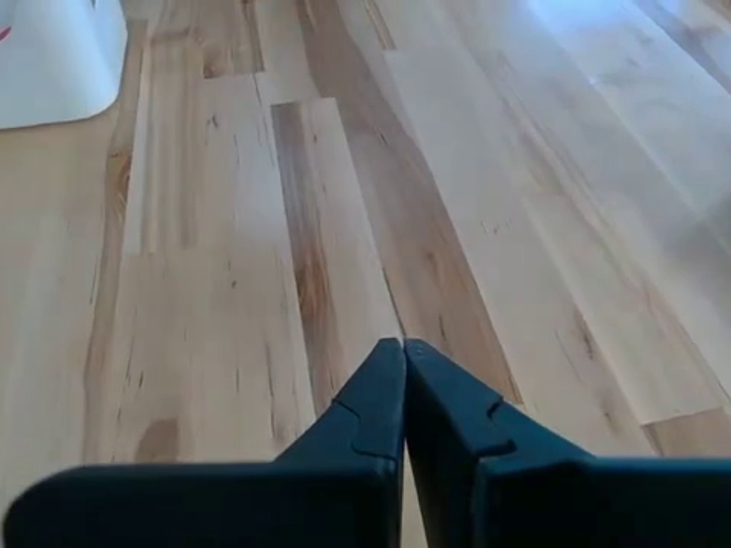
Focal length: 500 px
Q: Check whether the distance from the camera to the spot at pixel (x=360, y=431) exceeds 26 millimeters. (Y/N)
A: Y
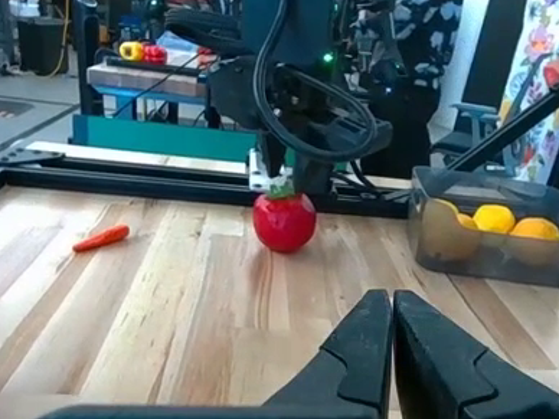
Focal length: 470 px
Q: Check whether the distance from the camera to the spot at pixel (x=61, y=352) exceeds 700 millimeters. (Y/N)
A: N
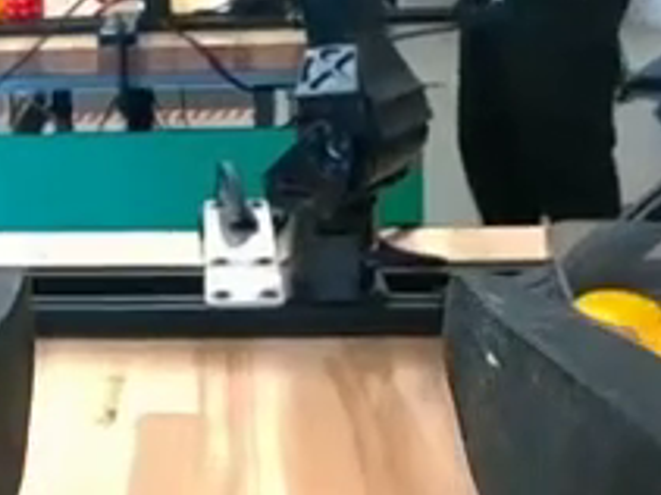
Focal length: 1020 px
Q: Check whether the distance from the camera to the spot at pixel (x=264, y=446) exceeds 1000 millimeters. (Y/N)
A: N
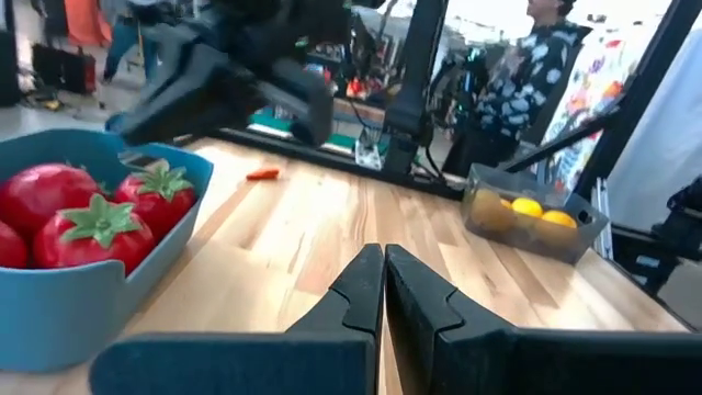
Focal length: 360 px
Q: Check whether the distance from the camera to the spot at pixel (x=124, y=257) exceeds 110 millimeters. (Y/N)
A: Y
